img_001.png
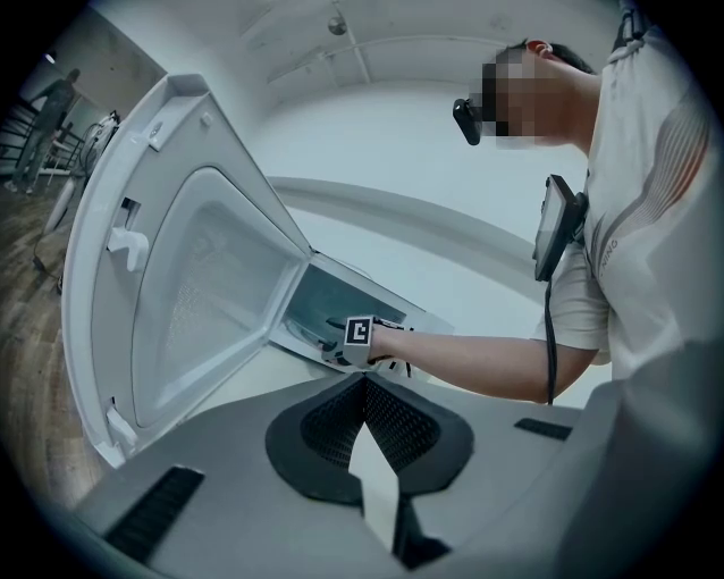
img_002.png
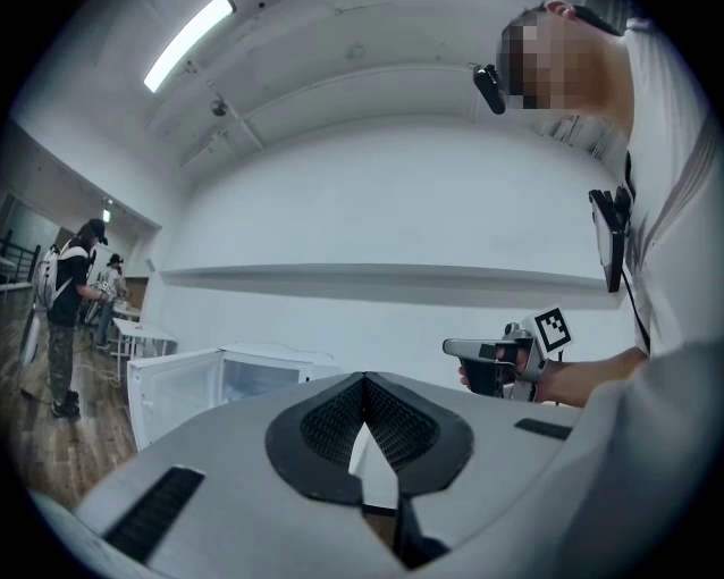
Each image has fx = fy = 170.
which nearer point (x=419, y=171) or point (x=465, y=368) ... Point (x=465, y=368).
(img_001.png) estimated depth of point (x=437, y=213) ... 72.4cm.
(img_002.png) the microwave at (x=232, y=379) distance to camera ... 61.3cm.
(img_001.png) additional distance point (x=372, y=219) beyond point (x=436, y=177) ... 24.7cm.
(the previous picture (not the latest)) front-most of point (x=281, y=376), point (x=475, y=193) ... Point (x=281, y=376).
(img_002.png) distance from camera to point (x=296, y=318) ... 102.8cm.
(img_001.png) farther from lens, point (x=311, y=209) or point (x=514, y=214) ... Point (x=311, y=209).
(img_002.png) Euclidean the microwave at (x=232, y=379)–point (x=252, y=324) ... 55.5cm.
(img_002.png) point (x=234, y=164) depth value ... 172.8cm.
